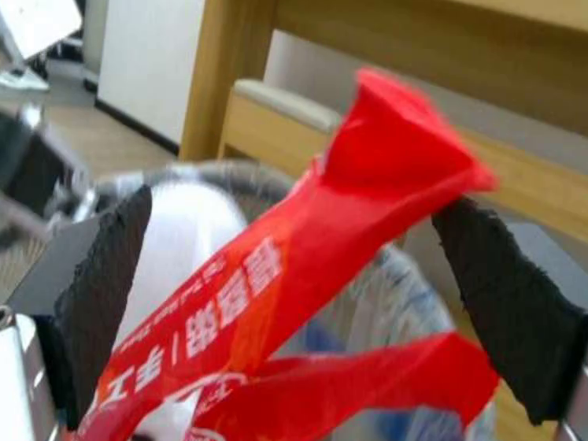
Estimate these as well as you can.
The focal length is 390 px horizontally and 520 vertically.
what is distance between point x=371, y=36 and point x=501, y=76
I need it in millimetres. 435 millimetres.
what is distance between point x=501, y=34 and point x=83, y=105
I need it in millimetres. 2207 millimetres.
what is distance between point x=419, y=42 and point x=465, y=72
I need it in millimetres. 168 millimetres.
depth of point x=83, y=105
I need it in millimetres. 2262 millimetres.
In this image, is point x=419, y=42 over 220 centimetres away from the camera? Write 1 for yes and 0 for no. 0
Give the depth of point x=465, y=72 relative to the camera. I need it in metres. 1.30 metres.
